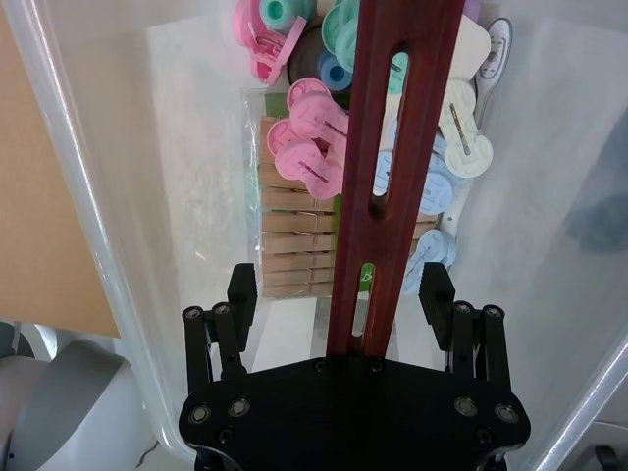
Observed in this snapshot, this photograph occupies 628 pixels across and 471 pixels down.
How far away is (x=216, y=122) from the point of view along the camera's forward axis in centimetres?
23.8

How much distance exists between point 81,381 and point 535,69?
592 mm

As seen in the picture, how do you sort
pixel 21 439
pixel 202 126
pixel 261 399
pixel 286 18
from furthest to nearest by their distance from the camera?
pixel 21 439, pixel 202 126, pixel 286 18, pixel 261 399

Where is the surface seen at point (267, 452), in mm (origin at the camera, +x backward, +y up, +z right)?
(-99, -56, -12)

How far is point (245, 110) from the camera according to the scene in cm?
23.4

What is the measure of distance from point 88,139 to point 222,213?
0.156 m

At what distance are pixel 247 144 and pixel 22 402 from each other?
495 millimetres

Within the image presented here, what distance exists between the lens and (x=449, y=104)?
0.208 metres

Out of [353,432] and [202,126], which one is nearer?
[353,432]

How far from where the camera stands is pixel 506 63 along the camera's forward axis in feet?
0.708

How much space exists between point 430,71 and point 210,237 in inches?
8.90

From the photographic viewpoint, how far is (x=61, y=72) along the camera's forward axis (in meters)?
0.104

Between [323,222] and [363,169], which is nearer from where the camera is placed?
[363,169]

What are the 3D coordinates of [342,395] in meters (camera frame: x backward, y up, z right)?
(-0.113, -0.047, 0.009)

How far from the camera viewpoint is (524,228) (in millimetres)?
264

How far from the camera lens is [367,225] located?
107 millimetres

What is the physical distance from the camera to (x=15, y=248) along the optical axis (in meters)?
0.406

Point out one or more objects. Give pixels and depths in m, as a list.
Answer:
- basket (89, 195): 0.124 m
- red-brown handle (398, 166): 0.099 m
